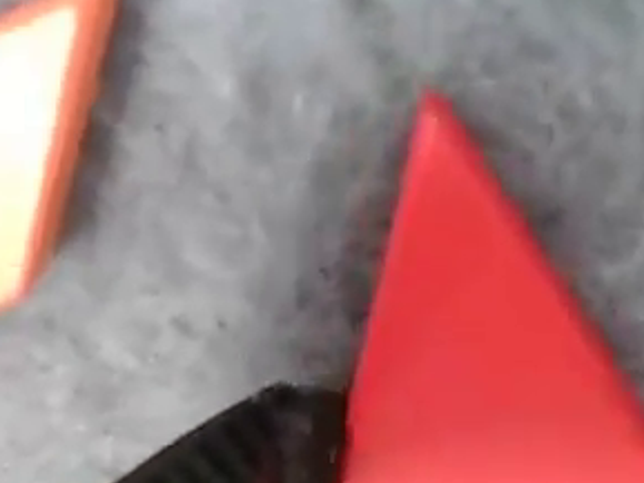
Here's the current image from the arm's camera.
Question: Checking: how far is the red triangle at (493,455) from the point at (239,196) in millimeters? Tell me briefly.
Answer: Estimated: 41 millimetres.

Question: Checking: how far is the point at (504,350) from the point at (600,101) in millimeters? Tell me briefly.
Answer: Estimated: 29 millimetres.

Question: Checking: how far is the point at (531,232) from the point at (455,36) in millimeters? Tell me briefly.
Answer: Estimated: 22 millimetres.

Question: Checking: how far is the point at (466,201) from the point at (337,481) in millimeters? Tell me briefly.
Answer: Estimated: 40 millimetres.

Question: The red triangle at (493,455) closer than 53 millimetres to the lens?
Answer: no

